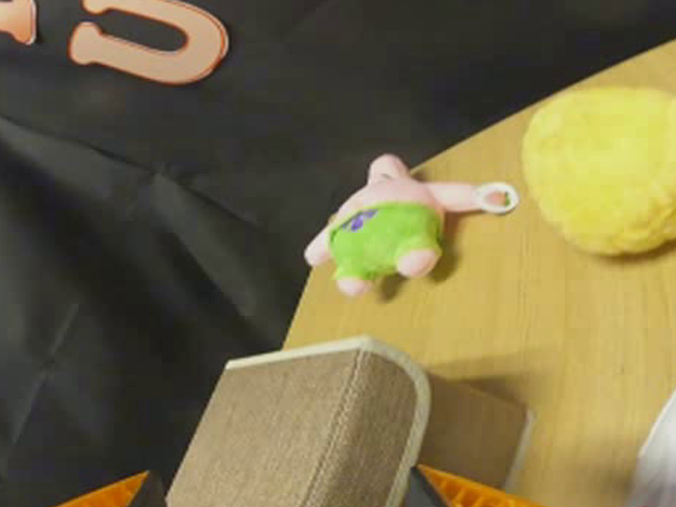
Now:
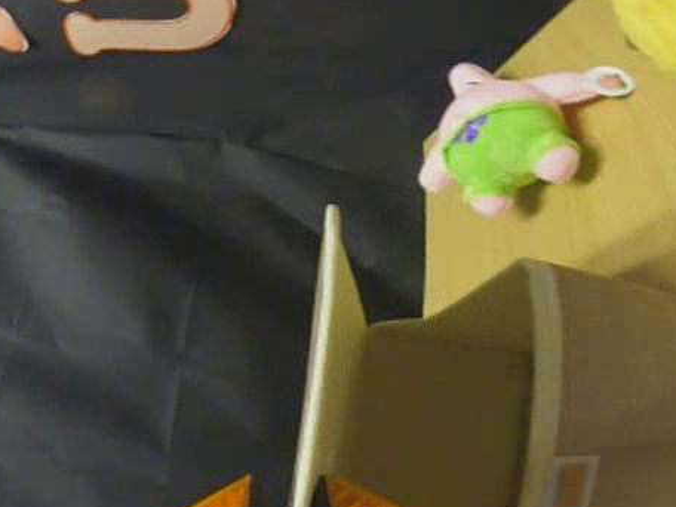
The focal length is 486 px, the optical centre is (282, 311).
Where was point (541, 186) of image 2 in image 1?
[400, 278]
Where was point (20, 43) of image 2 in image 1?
[28, 36]
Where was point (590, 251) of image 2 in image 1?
[421, 340]
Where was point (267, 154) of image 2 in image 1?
[186, 197]
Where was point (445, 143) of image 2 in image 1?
[335, 225]
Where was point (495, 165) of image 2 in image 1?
[367, 254]
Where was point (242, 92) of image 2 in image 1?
[185, 137]
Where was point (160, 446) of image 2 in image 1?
[7, 441]
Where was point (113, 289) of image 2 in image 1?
[10, 283]
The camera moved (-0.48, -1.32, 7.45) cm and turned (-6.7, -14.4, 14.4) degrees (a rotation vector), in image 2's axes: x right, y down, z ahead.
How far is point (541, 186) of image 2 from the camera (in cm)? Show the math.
Same point in image 1: (400, 278)
Lens distortion: too large to triangulate
Estimated depth ≈ 40.4 cm
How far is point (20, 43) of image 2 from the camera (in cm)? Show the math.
Same point in image 1: (28, 36)
Lens distortion: too large to triangulate
Estimated depth ≈ 56.8 cm
